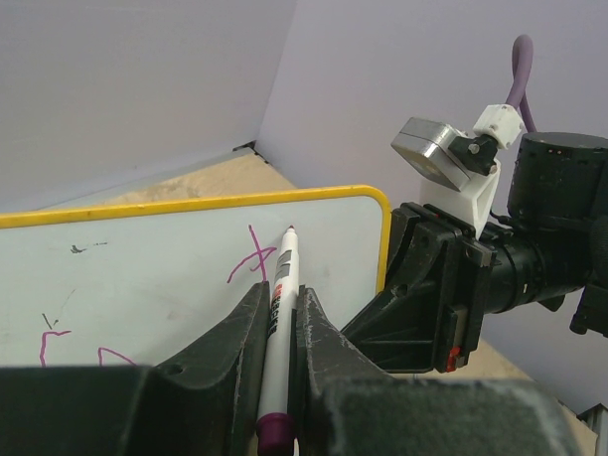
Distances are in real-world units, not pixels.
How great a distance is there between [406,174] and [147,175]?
0.42 m

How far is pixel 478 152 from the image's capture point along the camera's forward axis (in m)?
0.21

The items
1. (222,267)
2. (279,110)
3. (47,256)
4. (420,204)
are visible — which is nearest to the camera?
(47,256)

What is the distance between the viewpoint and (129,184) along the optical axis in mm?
591

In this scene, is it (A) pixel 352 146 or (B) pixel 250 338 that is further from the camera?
(A) pixel 352 146

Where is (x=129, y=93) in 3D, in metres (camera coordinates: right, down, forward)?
(-0.231, -0.178, 0.512)

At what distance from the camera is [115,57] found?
0.47 m

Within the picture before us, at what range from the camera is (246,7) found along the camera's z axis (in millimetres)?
569

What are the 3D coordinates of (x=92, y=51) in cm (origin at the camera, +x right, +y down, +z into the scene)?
(-24.2, -20.3, 44.2)

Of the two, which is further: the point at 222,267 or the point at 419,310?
the point at 419,310

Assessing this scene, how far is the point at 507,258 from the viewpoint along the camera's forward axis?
0.25m

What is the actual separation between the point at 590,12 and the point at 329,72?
14.09 inches

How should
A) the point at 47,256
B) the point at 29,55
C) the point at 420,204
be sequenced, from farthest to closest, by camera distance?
1. the point at 29,55
2. the point at 420,204
3. the point at 47,256

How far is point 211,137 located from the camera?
2.269ft

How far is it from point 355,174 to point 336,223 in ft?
1.60

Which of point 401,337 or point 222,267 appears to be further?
point 401,337

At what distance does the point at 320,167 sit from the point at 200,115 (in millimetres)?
236

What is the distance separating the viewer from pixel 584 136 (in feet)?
0.86

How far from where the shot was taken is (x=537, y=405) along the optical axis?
3.4cm

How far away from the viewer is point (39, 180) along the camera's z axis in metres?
0.49

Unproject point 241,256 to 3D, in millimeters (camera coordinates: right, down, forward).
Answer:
(-32, 15, 203)

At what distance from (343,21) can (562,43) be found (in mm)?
308

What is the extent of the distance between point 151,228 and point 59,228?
3.7cm
